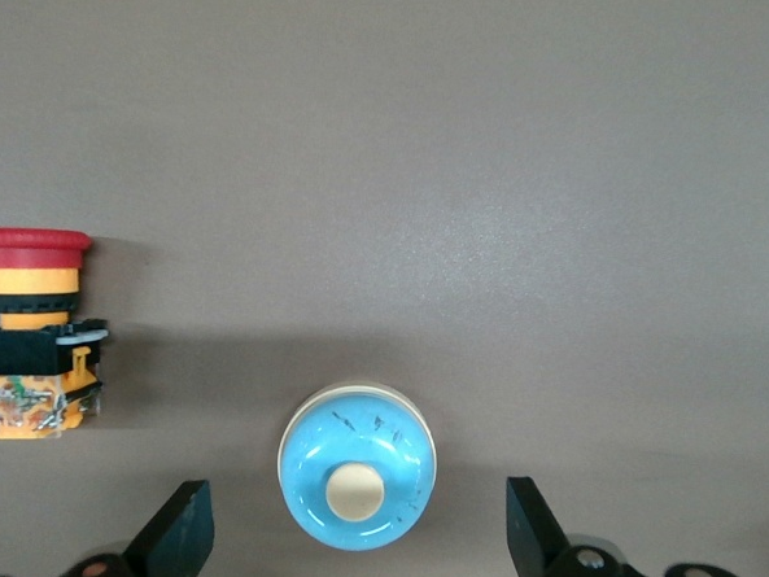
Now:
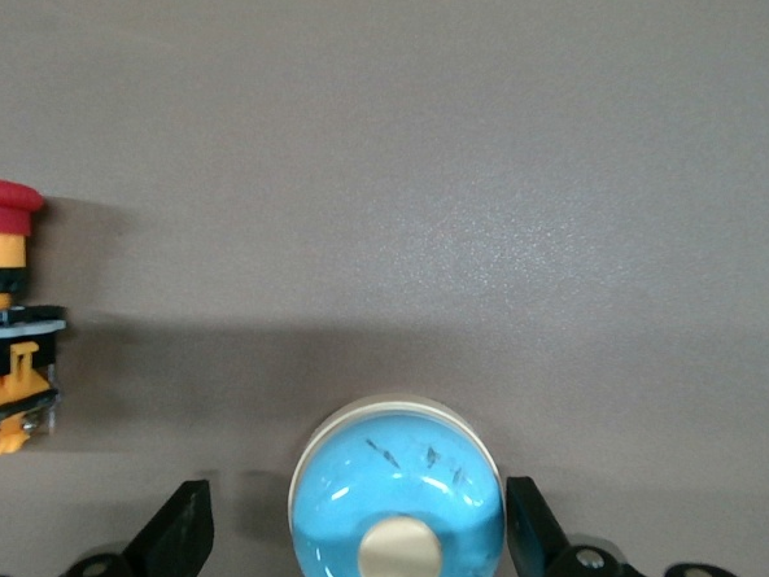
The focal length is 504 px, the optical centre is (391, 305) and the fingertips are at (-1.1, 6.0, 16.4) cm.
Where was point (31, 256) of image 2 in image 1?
[82, 282]
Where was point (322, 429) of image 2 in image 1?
[302, 407]
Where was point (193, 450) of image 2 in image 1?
[206, 425]
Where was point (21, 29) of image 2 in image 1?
[68, 111]
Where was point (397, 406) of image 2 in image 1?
[356, 389]
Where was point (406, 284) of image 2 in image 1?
[364, 298]
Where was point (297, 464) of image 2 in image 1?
[284, 433]
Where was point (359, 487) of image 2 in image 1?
[327, 446]
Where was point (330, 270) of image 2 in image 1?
[306, 288]
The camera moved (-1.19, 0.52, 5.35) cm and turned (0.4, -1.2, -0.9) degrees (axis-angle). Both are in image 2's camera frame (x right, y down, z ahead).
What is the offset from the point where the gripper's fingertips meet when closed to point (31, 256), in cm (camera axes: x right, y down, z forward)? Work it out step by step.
In image 1: (82, 282)
Lens distortion: small
With the camera's turn undone = (82, 282) rotated by (-0.4, 1.2, 0.9) degrees = (97, 281)
Parallax in x = 97 - 31 = 66 px
Pixels from centre = 97 - 391 = -294 px
Depth = (focal length * move right - pixels from centre * move ahead) / parallax = (504 * (-1.19) - (-294) * 5.35) / 66 = (-599.76 - (-1572.9)) / 66 = 973.14 / 66 = 14.7 cm
Right of the camera = (x - centre x) * depth / focal length = (31 - 391) * 14.7 / 504 = -10.5 cm
Down from the camera = (y - centre y) * depth / focal length = (256 - 305) * 14.7 / 504 = -1.4 cm
Offset = (right, down, depth) - fingertips = (-10.5, -1.4, 14.7) - (-1.1, 6.0, 16.4) = (-9.4, -7.4, -1.7) cm
Between the fingers? no
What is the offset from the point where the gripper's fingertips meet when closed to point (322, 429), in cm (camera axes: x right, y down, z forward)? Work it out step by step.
In image 1: (302, 407)
Lens distortion: small
With the camera's turn undone = (302, 407) rotated by (-0.4, 1.2, 0.9) degrees = (311, 409)
Parallax in y = 409 - 429 = -20 px
Pixels from centre = 409 - 305 = 104 px
Depth = (focal length * move down - pixels from centre * move ahead) / parallax = (504 * 0.52 - 104 * 5.35) / (-20) = (262.08 - 556.4) / (-20) = -294.32 / (-20) = 14.7 cm
Right of the camera = (x - centre x) * depth / focal length = (322 - 391) * 14.7 / 504 = -2.0 cm
Down from the camera = (y - centre y) * depth / focal length = (429 - 305) * 14.7 / 504 = 3.6 cm
Offset = (right, down, depth) - fingertips = (-2.0, 3.6, 14.7) - (-1.1, 6.0, 16.4) = (-0.9, -2.4, -1.7) cm
Between the fingers? no
